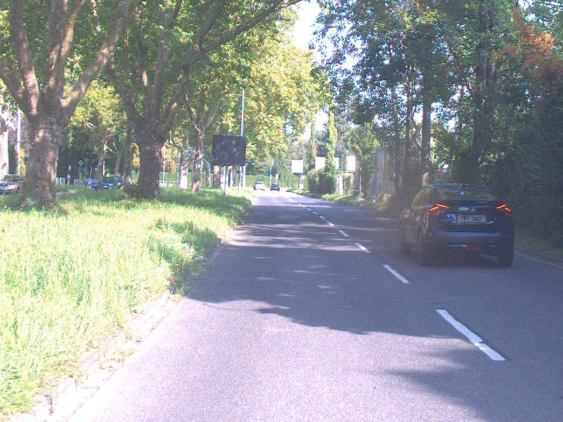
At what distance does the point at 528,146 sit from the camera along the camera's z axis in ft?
71.5

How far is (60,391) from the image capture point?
6262 mm

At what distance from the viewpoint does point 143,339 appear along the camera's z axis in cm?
878

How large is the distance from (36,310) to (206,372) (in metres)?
1.49

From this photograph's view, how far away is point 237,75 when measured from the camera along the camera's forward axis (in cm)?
5155

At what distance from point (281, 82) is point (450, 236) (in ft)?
139

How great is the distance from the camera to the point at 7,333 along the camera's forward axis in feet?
21.4

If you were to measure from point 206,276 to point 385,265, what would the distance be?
402 centimetres

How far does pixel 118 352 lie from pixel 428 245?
9.43 metres

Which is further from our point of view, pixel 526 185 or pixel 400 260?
pixel 526 185

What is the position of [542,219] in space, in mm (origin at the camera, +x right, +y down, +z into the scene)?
(6240, 197, 20678)

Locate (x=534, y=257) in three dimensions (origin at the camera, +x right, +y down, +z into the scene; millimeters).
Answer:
(5546, 958, 18971)

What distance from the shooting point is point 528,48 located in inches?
848

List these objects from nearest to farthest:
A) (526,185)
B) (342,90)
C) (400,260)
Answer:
1. (400,260)
2. (526,185)
3. (342,90)

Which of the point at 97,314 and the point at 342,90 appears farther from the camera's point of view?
the point at 342,90

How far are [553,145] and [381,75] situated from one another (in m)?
20.4

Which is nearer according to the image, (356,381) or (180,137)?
(356,381)

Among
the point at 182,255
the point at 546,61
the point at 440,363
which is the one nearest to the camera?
the point at 440,363

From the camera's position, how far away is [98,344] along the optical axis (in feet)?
25.0

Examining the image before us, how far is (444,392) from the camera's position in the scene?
676cm

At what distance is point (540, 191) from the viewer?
19.7m

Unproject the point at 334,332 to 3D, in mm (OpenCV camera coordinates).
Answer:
(566, 1233, 9347)

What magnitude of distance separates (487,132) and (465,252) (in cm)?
1080
